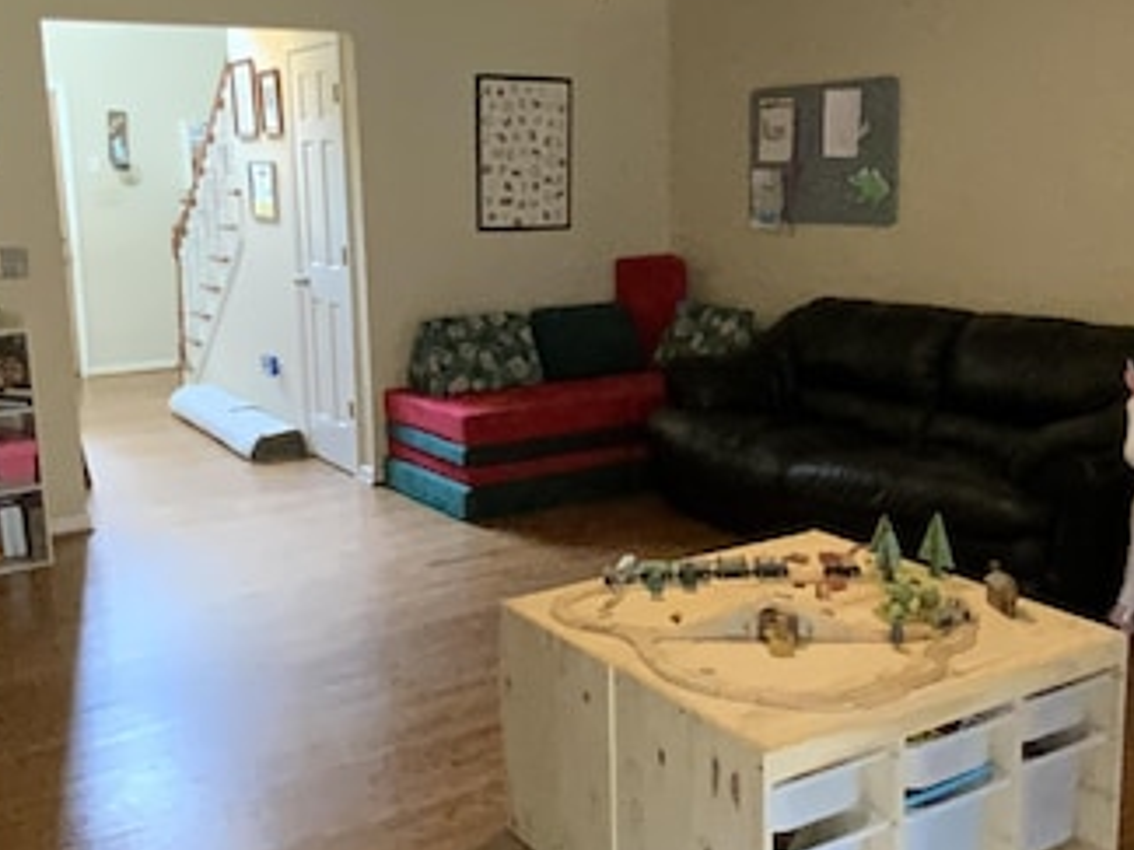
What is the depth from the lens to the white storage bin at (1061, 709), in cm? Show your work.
Edge pixels: (1021, 718), (1112, 687)
Actual span parallel to the image plane ≈ 18.4 cm
Span in pixels = √((1112 − 1021)² + (718 − 687)²) = 96 px
Focal length ≈ 1230 px
Distance from the camera = focal length × actual span ÷ span in pixels = 1230 × 18.4 ÷ 96 = 235.8 cm
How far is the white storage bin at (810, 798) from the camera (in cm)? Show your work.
Edge pixels: (766, 814), (864, 782)
Actual span parallel to the image plane ≈ 17.3 cm
Span in pixels = √((864 − 766)² + (814 − 782)²) = 103 px
Distance from the camera = focal length × actual span ÷ span in pixels = 1230 × 17.3 ÷ 103 = 206.6 cm
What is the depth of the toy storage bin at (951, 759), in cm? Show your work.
Edge pixels: (899, 770), (989, 739)
Actual span parallel to the image plane ≈ 17.2 cm
Span in pixels = √((989 − 899)² + (770 − 739)²) = 95 px
Distance from the camera = focal length × actual span ÷ span in pixels = 1230 × 17.2 ÷ 95 = 222.7 cm
